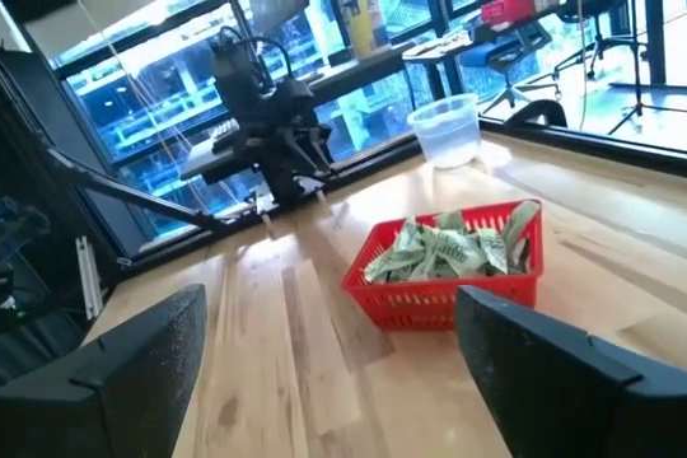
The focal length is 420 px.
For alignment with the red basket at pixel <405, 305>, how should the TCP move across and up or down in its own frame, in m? 0.079 m to the right, 0.122 m down
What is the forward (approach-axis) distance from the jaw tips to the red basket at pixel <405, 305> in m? Roughly 0.201 m
